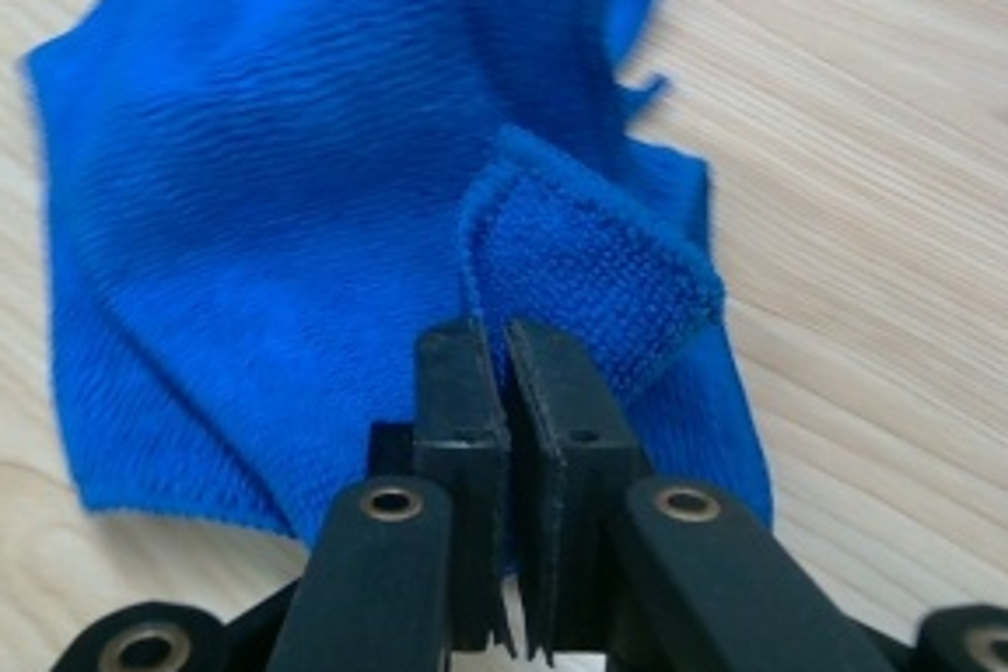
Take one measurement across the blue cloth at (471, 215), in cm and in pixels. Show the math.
Real size ≈ 15.3 cm
Edges: (49, 238), (706, 203)
Size in the image = sqrt((706 - 49)^2 + (238 - 203)^2) = 658 px
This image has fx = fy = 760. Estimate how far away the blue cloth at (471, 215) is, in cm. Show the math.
Distance = focal length * real size / size in the image = 760 * 15.3 / 658 = 17.7 cm
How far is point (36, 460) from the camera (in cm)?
15.5
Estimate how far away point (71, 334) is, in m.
0.160
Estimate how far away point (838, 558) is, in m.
0.137
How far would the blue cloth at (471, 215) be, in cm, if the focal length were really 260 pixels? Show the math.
Distance = focal length * real size / size in the image = 260 * 15.3 / 658 = 6.0 cm
